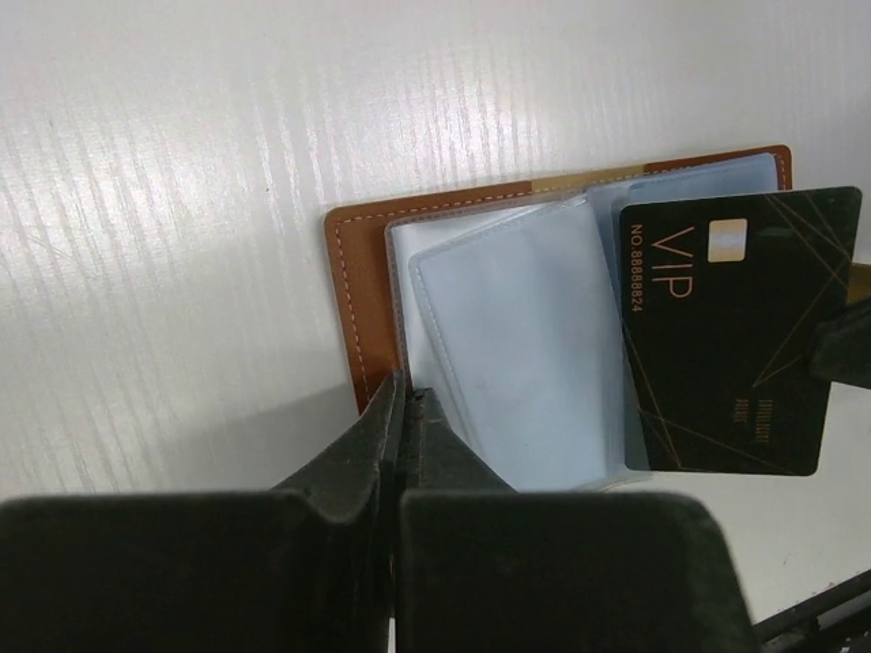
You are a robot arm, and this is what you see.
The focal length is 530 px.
Does the distance from the fingertips to the brown leather cover at [355, 227], in a straight line, come to more than 4 inches? True or false? false
right or left: where does the black card have to go to get to the brown leather cover at [355, 227]? left
